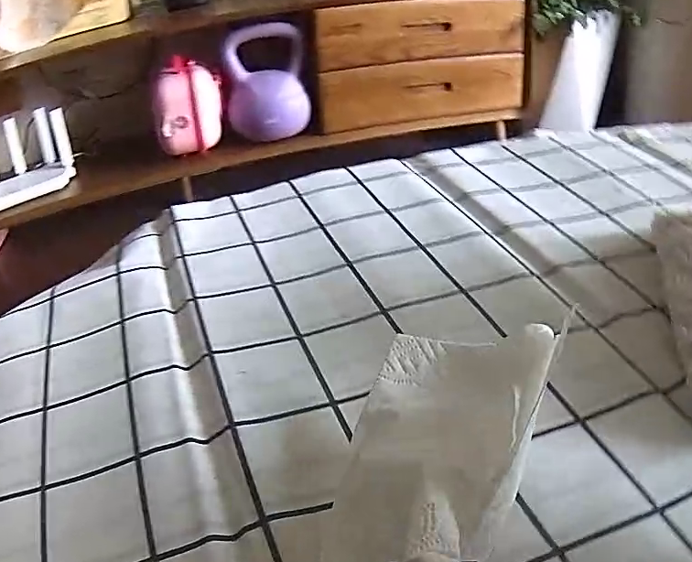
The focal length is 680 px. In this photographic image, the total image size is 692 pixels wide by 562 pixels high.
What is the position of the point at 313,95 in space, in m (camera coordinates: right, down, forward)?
(-0.079, -0.418, 1.507)

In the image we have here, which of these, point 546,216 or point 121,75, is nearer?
point 546,216

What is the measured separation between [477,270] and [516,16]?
1.38 m

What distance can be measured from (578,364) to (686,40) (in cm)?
169.8

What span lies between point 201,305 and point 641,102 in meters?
1.78

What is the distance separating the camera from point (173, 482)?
21.9cm

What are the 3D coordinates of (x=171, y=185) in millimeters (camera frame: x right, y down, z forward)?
(-439, -251, 1692)

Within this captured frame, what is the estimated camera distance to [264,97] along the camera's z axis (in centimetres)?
145.8

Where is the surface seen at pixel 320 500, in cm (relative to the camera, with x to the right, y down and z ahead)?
(-0.9, 6.8, 20.7)

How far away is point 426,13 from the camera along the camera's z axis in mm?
1453

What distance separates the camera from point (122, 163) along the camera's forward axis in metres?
1.54

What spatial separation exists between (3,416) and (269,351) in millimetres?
118

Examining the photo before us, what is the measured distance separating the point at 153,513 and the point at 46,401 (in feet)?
0.29

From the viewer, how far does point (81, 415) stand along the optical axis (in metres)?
0.26

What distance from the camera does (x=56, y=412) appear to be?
0.26 meters

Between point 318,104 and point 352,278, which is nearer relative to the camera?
point 352,278

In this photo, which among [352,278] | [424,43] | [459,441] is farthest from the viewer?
[424,43]

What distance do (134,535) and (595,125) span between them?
1.96m

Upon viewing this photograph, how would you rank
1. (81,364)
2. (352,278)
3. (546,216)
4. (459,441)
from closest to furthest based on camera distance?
(459,441) → (81,364) → (352,278) → (546,216)

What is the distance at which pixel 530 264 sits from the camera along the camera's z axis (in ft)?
1.07

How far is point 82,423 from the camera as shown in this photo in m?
0.25

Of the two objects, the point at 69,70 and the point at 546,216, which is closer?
the point at 546,216

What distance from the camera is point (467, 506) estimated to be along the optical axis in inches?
5.10
